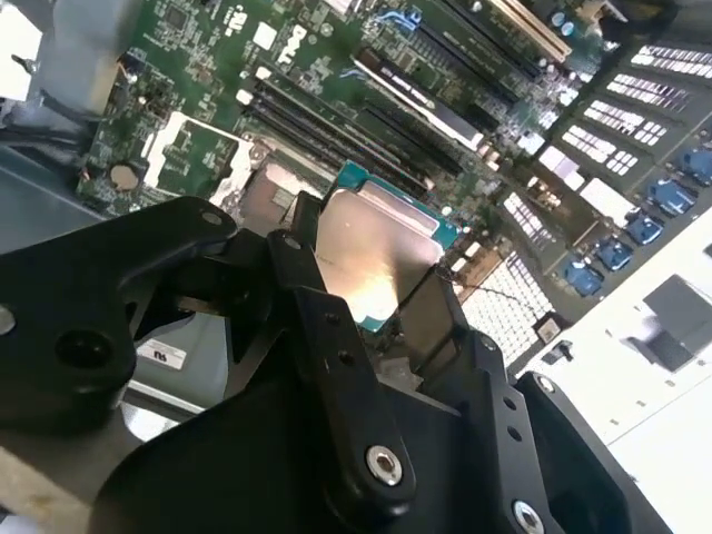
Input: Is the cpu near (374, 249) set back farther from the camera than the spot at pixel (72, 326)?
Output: yes
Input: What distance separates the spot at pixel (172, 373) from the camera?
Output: 0.285 metres
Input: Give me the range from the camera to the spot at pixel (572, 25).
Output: 0.285 metres
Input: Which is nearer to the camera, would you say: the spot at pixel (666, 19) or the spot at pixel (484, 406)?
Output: the spot at pixel (484, 406)
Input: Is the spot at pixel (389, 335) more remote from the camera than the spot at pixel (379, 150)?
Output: yes
